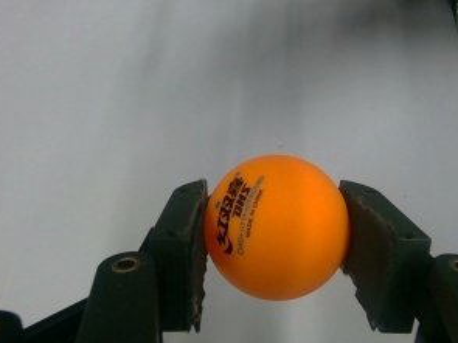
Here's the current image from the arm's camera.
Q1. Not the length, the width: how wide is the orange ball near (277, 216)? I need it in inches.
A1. 1.3 inches.

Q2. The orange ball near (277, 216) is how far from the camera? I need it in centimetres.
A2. 7.0 centimetres.

